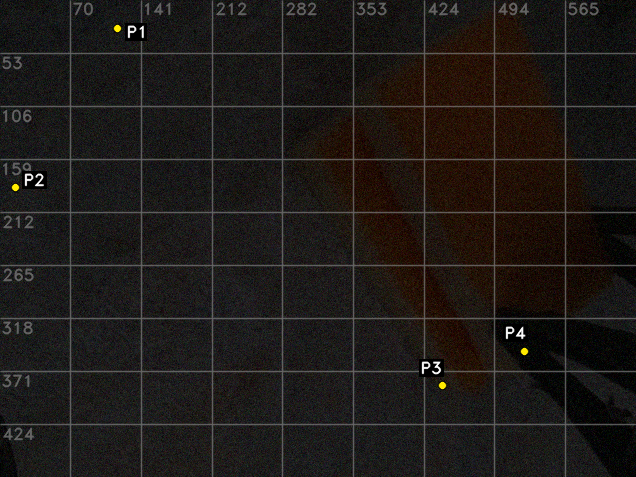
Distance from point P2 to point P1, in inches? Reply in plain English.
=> The straight-line distance between point P1 and point P2 is 2.2 inches.
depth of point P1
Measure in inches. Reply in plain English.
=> Measured from the camera, point P1 is 7.2 inches away.
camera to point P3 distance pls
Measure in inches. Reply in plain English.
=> Measured from the camera, point P3 is 9.8 inches away.
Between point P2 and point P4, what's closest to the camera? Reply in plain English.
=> When point P2 and point P4 are compared by distance to the camera, the closer is point P2.
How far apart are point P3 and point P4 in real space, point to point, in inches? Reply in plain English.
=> Going straight from point P3 to point P4 covers 1.9 inches.
